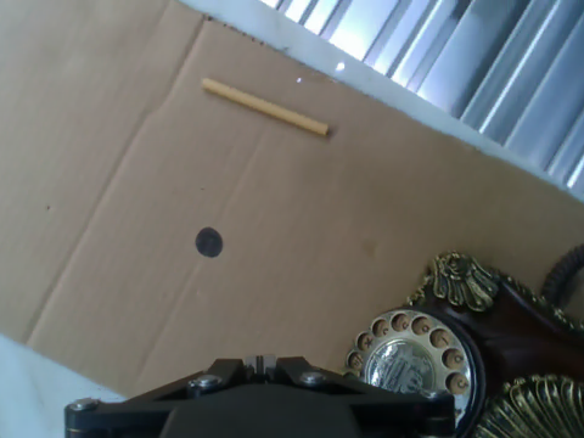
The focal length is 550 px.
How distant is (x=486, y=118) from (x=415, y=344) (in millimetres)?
200

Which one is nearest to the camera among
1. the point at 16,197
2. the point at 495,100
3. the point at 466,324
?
the point at 466,324

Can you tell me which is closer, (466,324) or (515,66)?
(466,324)

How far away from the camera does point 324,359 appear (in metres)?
0.42

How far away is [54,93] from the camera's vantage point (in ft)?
1.34

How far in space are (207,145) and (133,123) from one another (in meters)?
0.06

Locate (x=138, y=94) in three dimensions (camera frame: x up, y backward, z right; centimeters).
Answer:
(9.5, -41.4, -11.7)

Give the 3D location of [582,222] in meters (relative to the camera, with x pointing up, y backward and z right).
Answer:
(-0.002, -0.430, 0.221)

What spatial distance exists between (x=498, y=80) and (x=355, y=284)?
0.20 metres

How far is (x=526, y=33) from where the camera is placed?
1.441ft

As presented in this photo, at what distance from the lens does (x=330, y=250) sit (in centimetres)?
42.1

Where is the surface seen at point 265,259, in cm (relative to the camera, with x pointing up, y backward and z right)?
(-3.1, -41.8, -2.0)

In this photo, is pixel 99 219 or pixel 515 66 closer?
pixel 99 219

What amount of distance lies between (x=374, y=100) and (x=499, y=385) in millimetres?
220

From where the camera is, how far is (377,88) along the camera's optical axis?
1.407ft

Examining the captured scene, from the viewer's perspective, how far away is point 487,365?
330 mm

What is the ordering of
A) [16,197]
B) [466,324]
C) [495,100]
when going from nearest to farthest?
[466,324]
[16,197]
[495,100]

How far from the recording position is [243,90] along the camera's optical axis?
0.42m

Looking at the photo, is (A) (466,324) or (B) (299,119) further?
(B) (299,119)

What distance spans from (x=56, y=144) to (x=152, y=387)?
0.651ft

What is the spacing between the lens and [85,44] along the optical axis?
1.349ft

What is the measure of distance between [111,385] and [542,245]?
0.34 m

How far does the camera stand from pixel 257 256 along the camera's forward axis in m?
0.42
